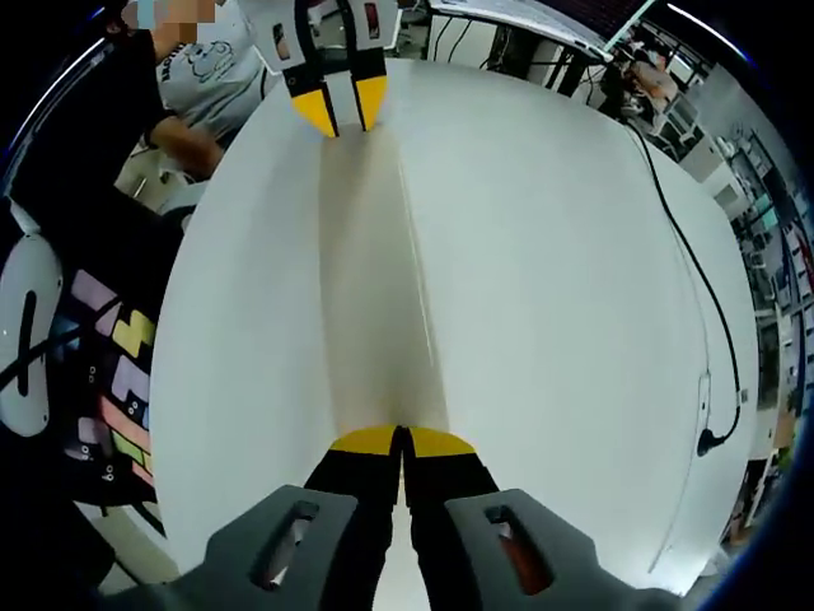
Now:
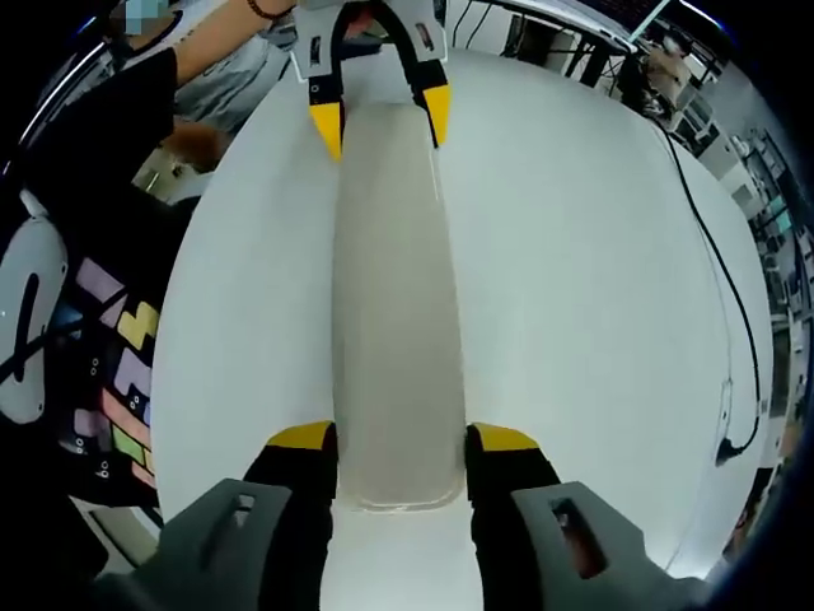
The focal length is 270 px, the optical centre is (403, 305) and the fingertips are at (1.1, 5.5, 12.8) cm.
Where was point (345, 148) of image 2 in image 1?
[332, 159]
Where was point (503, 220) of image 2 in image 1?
[471, 224]
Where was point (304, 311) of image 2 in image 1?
[295, 313]
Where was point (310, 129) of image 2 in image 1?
[300, 138]
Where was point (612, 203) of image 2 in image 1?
[582, 206]
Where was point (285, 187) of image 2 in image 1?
[277, 195]
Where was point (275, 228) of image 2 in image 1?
[268, 235]
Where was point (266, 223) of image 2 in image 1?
[259, 230]
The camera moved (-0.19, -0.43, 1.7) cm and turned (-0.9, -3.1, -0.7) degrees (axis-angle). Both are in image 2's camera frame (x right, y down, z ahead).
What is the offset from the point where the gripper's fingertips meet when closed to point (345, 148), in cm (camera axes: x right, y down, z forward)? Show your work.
Same point in image 1: (332, 159)
Lens distortion: too large to triangulate
Depth by eye ≈ 13.8 cm
Right of the camera ≈ -3.5 cm
Down from the camera ≈ -9.3 cm
From the fingertips = (right, down, depth) - fingertips = (-3.5, -9.3, 13.8) - (1.1, 5.5, 12.8) = (-4.6, -14.8, 1.0) cm
Between the fingers? no
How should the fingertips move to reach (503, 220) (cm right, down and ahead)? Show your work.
Same point in image 1: (471, 224)
Lens distortion: too large to triangulate
Depth by eye ≈ 16.3 cm
Right of the camera ≈ 6.5 cm
Down from the camera ≈ -5.6 cm
From the fingertips = (right, down, depth) - fingertips = (6.5, -5.6, 16.3) - (1.1, 5.5, 12.8) = (5.4, -11.1, 3.5) cm
Between the fingers? no
